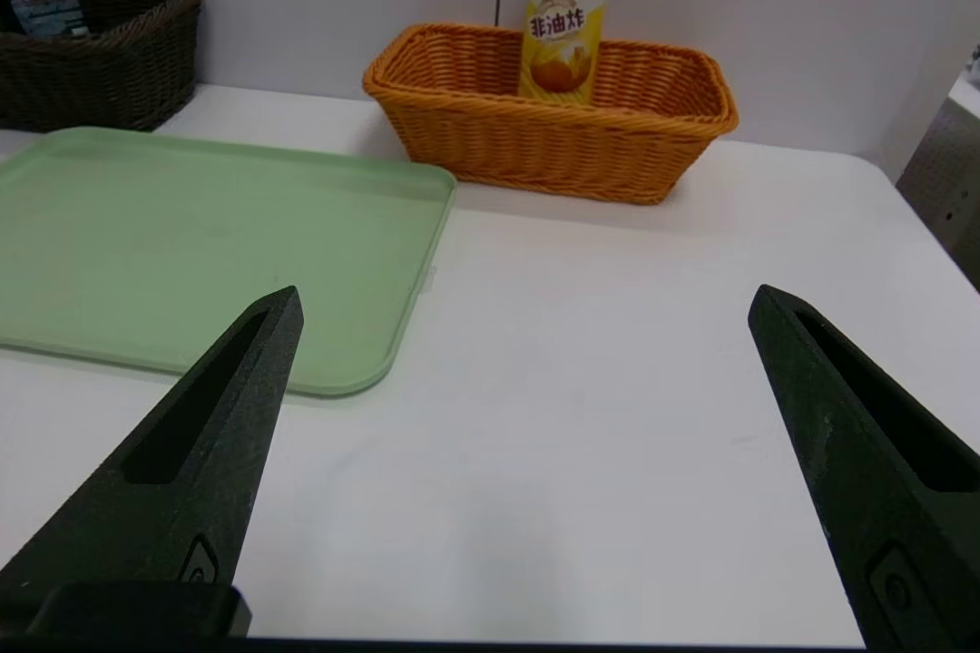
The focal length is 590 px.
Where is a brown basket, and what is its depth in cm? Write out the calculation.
Location: (611, 151)
Edges: (371, 95), (729, 132)
Apparent size = √((729 − 371)² + (132 − 95)²) = 360 px
Physical size ≈ 26.7 cm
Distance = focal length × physical size / apparent size = 590 × 26.7 / 360 = 43.8 cm
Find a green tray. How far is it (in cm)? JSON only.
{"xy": [99, 252], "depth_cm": 41.8}
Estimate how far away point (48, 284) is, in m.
0.39
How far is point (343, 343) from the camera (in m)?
0.36
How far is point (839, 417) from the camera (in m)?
0.09
